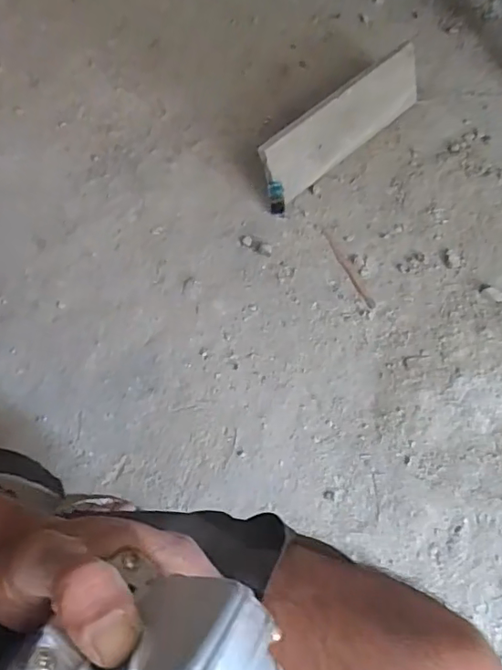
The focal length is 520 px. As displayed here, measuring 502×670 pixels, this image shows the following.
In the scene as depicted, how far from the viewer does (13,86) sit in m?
0.916

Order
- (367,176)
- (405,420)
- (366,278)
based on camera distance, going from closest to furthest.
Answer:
(405,420) < (366,278) < (367,176)

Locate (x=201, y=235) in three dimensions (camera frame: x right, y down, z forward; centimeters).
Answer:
(-7.5, -15.1, 79.1)

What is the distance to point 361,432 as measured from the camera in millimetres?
669

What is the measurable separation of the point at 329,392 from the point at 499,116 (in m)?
0.599

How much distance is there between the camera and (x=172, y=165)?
0.848 metres

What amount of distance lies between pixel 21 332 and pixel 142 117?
1.457 feet

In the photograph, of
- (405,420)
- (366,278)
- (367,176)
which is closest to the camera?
(405,420)

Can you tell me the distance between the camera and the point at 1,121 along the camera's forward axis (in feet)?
2.958

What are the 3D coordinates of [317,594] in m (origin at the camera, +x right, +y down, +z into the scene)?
(0.036, 0.141, 0.285)

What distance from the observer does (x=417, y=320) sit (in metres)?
0.738

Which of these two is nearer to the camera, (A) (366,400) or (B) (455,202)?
(A) (366,400)

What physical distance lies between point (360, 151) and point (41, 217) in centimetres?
52.0

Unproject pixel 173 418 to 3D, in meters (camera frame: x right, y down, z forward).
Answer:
(-0.099, 0.108, 0.674)

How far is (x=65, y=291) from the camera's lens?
29.73 inches

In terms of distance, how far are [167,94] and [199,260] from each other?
1.211ft

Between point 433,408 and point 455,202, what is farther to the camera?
point 455,202

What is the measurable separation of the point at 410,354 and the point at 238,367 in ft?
0.772

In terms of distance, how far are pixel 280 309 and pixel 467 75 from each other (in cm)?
59.1

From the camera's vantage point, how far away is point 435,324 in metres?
0.734

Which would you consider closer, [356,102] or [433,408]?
[433,408]

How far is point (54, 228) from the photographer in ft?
2.606

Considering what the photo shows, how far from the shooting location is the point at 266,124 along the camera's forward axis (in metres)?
0.898
